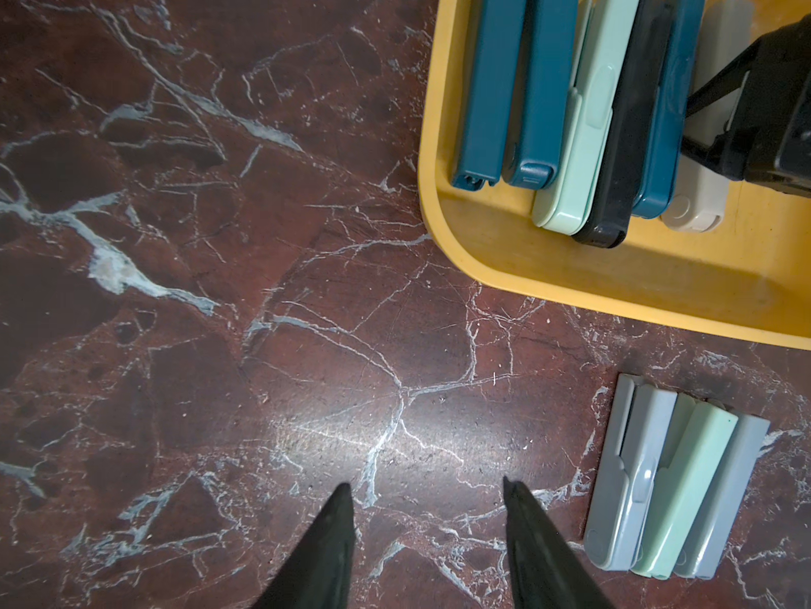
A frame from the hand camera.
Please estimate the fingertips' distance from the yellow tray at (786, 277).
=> 0.373m
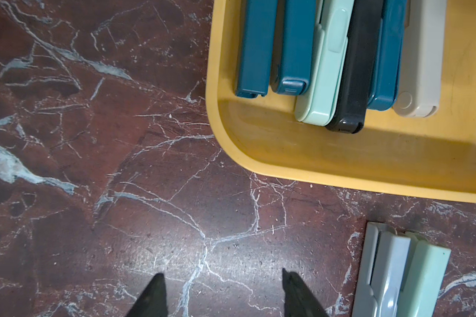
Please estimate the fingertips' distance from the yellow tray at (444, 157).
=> 0.319m
